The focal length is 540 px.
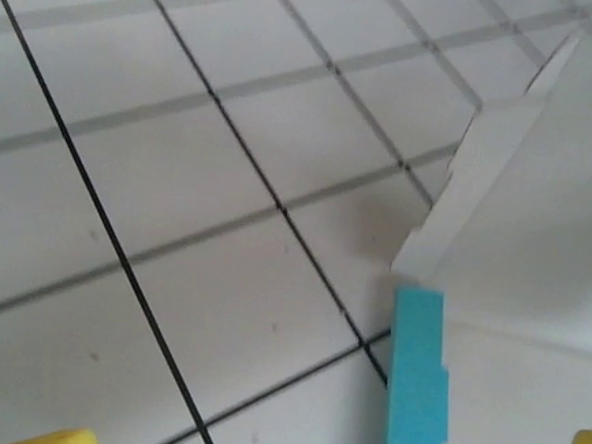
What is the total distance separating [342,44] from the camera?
441mm

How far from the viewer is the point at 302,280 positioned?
0.318 m

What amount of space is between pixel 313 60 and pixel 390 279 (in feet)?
0.620

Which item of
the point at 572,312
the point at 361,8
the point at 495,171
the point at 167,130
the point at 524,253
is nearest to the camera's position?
the point at 495,171

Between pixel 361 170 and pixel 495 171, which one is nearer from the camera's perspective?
pixel 495 171

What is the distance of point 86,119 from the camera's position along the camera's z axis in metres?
0.351

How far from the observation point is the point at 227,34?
1.374ft

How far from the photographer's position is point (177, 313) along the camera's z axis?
293mm

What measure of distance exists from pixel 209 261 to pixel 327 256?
7.1cm

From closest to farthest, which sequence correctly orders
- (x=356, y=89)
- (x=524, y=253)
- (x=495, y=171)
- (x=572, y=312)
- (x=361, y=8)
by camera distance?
(x=495, y=171) → (x=524, y=253) → (x=572, y=312) → (x=356, y=89) → (x=361, y=8)

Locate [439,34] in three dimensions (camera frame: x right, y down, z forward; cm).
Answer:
(12.5, -16.3, 47.5)

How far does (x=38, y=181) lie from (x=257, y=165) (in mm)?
129

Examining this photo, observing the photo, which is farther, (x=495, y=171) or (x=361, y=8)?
(x=361, y=8)

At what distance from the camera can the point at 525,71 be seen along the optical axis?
0.473 meters

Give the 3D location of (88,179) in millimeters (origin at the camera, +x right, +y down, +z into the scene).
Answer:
(-122, -24, 327)

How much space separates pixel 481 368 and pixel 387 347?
0.059 metres

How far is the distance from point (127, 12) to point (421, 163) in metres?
0.240

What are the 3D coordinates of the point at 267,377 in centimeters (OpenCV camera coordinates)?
(-1.5, 8.3, 28.3)

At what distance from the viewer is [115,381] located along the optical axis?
0.877 feet

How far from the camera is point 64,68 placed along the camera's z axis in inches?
14.55

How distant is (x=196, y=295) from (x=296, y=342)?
0.200 ft

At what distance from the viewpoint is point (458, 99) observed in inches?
17.13

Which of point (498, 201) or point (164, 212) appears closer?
point (498, 201)
